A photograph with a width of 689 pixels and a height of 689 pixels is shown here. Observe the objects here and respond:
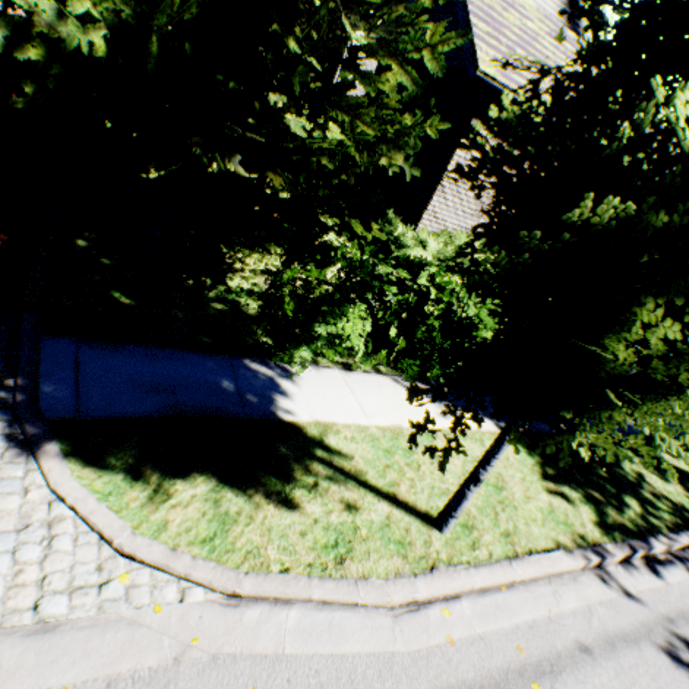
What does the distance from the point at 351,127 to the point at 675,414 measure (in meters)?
3.97

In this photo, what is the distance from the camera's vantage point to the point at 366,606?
4099mm

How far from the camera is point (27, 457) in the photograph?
3.81m

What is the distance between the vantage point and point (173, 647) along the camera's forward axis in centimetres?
323

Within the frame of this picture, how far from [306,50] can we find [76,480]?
4.31 metres

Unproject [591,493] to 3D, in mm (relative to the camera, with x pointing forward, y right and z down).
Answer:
(7003, 3570, 2133)

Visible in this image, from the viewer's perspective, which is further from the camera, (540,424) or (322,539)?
(540,424)

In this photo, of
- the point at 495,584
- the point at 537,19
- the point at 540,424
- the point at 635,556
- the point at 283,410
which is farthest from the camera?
the point at 537,19

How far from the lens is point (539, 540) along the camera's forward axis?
561 cm

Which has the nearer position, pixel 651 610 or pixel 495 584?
pixel 495 584

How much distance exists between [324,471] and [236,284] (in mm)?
3793

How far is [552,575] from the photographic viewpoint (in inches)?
213

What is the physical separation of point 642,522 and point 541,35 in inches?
424

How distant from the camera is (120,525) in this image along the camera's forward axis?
3.64 meters

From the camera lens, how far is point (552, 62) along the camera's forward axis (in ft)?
35.1

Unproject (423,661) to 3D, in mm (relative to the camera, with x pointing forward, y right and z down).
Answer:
(3935, 622, 2498)

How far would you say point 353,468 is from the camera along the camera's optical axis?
17.3 feet

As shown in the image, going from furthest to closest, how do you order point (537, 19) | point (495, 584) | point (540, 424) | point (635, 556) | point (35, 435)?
point (537, 19) > point (540, 424) > point (635, 556) > point (495, 584) > point (35, 435)

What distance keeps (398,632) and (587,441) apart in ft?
7.26

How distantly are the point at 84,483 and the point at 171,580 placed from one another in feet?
3.40

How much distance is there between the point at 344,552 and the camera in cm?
432

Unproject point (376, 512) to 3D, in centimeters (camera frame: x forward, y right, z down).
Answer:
(488, 32, 168)

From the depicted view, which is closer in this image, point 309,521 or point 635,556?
point 309,521
